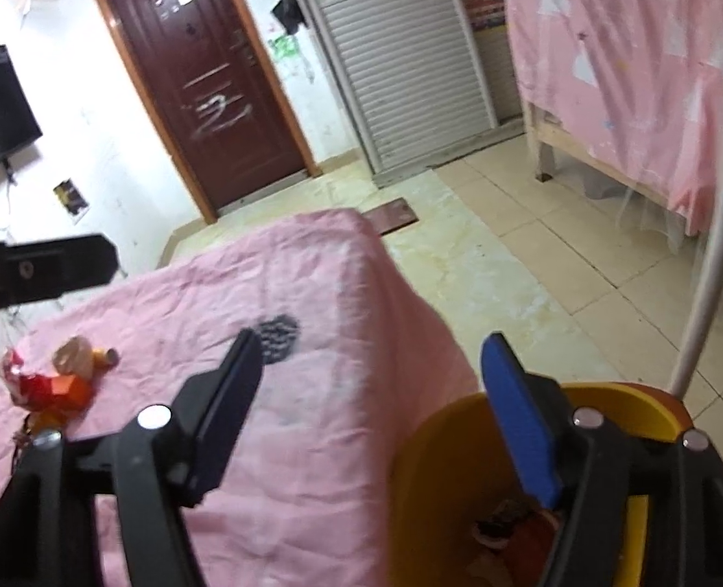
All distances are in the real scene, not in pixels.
### Kindly provide the distance between point (605, 91) and point (125, 161). Reply in plain English.
Around 2.73 m, point to point.

### For this image, determine the depth of point (125, 161). Reply in plain English.
Close to 2.27 m.

### What's the camera depth reading for point (390, 172)? Reply in plain English.
2.10 m, roughly.

### From the camera's point of view, is point (622, 343) or point (240, 287) farther away? Reply in plain English.
Farther: point (622, 343)

### Point (605, 91) — depth? Reply in plain English.
Somewhere near 0.94 m.

### Would point (448, 265) be more than 1.9 m from the camera in this shot? Reply YES or NO.
NO

### For the log: distance between point (622, 343) and point (390, 172)? Reply in plain English.
roughly 1.53 m

